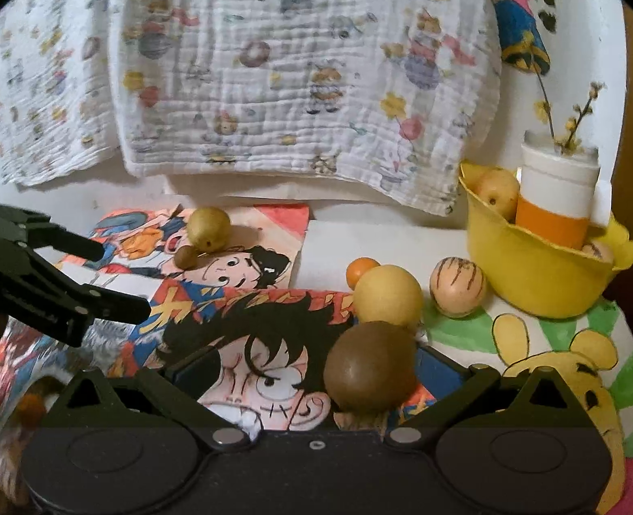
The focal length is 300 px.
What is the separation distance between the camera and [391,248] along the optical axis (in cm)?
34.8

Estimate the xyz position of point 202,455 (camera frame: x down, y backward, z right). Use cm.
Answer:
(3.8, -4.7, -2.2)

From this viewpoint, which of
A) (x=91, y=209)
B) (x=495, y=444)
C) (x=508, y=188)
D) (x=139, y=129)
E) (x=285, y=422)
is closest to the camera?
(x=495, y=444)

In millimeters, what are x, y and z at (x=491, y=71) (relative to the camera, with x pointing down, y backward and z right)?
(-202, -239, 185)

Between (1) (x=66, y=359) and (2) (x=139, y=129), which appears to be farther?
(2) (x=139, y=129)

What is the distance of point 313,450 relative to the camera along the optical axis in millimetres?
50

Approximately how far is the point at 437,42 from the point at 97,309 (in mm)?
361

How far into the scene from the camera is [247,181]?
379mm

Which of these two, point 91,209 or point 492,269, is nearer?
point 492,269

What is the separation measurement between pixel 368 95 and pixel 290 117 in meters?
0.092

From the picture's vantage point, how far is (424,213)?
15.19 inches

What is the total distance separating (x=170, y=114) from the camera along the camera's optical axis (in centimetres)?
30.5

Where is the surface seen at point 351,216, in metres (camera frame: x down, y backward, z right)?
(-0.055, -0.403, 0.047)

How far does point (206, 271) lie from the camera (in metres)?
0.326

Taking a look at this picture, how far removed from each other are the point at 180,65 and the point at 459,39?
0.308 metres

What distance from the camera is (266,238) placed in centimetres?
37.9

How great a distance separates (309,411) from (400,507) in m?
0.167

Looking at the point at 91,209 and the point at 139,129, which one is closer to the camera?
the point at 139,129

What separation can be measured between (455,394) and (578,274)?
0.206 metres

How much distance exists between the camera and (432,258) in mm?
330

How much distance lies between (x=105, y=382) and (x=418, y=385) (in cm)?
18.6

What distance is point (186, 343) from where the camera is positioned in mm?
238

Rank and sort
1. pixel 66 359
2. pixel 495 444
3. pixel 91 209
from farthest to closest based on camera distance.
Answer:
pixel 91 209
pixel 66 359
pixel 495 444
